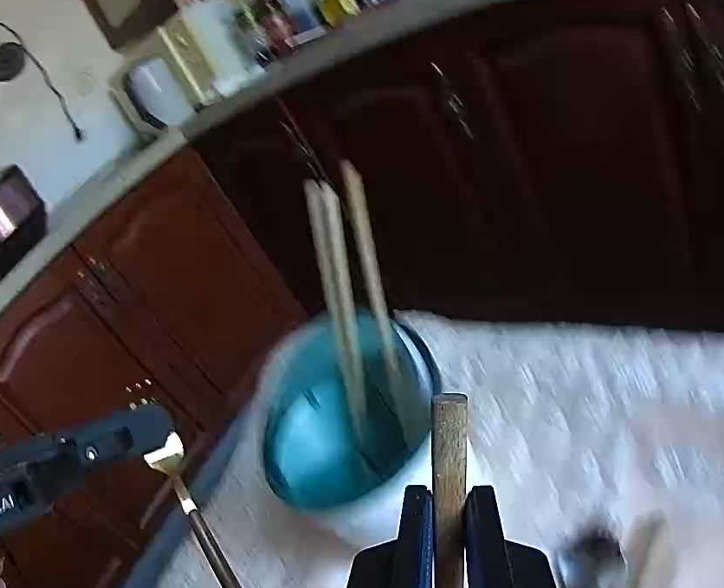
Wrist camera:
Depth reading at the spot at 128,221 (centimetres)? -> 124.7 cm.
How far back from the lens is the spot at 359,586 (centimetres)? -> 8.2 cm.
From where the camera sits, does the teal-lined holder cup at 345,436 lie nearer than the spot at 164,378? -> Yes.
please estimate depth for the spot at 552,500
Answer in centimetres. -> 31.1 cm.
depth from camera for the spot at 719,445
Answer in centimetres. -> 25.1 cm.
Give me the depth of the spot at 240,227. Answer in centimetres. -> 148.2 cm.
